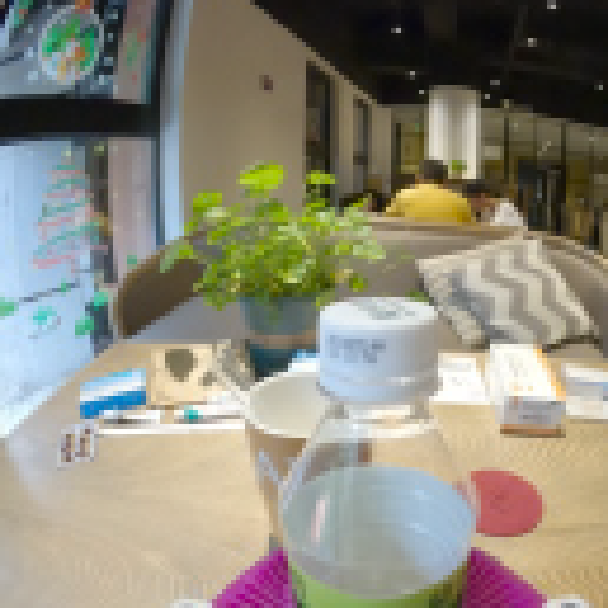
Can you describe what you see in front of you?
I see a wooden table in what looks like a café, with a capped clear bottle up close, a paper cup, a potted plant and some small boxes on it, and people seated in the background.

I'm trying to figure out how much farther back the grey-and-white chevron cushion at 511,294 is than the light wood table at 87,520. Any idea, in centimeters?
87.5cm behind.

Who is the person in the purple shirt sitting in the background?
The shirt I can see back there is yellow, not purple, and I can't tell who is wearing it.

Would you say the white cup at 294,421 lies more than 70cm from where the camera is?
no

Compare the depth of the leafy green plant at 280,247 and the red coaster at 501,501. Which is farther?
That's the leafy green plant.

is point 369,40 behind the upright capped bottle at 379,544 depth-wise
yes

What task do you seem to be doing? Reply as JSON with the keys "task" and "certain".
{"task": "possibly handling the capped bottle in front of the camera", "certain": false}

